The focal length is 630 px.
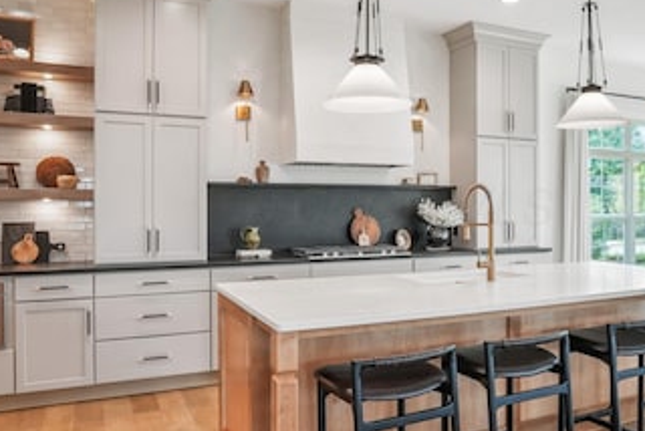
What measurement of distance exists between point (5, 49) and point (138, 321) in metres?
2.02

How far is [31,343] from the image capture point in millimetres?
4145

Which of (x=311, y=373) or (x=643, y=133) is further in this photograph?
(x=643, y=133)

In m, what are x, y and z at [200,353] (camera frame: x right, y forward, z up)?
(-0.79, 4.47, -0.94)

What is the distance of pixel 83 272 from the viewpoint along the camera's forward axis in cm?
423

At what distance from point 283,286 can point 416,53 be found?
132 inches

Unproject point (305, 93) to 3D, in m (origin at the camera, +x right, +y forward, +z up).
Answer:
(-0.11, 4.89, 0.94)

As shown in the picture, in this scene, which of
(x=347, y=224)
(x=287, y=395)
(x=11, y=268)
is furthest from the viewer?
(x=347, y=224)

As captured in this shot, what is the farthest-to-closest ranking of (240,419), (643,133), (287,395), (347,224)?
(643,133) > (347,224) > (240,419) > (287,395)

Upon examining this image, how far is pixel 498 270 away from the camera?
3.52 metres

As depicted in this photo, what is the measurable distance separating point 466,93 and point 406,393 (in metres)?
3.84

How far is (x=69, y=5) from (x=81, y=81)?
56 centimetres

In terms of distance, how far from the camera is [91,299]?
4.27 m

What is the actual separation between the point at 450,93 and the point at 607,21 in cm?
151

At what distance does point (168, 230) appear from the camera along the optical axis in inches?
180

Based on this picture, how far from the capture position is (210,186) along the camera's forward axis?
4975 mm

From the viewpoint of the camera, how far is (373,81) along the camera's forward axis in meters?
2.83

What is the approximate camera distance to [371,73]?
9.38 ft

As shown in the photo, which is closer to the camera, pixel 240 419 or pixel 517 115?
pixel 240 419

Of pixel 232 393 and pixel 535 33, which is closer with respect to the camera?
pixel 232 393

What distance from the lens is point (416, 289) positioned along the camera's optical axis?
2.86 m

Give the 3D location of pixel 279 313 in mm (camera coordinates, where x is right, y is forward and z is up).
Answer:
(-142, 2326, -352)

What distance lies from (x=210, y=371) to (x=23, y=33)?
265cm
